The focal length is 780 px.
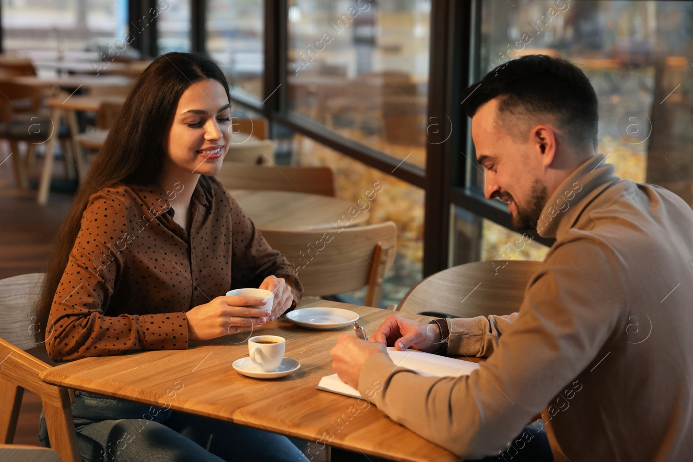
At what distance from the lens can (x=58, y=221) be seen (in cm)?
573

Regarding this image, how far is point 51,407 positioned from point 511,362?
867 millimetres

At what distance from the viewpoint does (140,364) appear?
1.46 m

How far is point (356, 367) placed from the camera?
1337 millimetres

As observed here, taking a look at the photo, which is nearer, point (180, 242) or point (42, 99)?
point (180, 242)

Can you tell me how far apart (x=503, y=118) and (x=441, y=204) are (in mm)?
1961

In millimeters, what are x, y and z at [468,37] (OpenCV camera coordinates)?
(494, -788, 3165)

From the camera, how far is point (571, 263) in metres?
1.14

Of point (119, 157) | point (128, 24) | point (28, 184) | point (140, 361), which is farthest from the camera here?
point (128, 24)

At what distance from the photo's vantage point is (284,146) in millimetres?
6003

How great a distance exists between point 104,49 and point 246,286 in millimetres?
8349

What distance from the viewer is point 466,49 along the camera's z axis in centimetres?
317

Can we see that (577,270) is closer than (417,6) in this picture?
Yes

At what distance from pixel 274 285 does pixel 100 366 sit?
477 mm

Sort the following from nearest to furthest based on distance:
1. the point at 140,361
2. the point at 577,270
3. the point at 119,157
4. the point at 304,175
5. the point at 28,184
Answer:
1. the point at 577,270
2. the point at 140,361
3. the point at 119,157
4. the point at 304,175
5. the point at 28,184

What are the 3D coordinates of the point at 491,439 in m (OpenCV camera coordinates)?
(0.21, 0.30, 1.12)

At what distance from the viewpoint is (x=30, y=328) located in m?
1.79

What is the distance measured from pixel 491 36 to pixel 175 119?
1.76 metres

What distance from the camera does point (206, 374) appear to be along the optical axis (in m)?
1.42

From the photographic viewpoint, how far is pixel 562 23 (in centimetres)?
272

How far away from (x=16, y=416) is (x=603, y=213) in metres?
1.19

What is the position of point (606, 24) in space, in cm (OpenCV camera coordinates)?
(84, -67, 252)

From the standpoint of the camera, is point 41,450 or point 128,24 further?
point 128,24
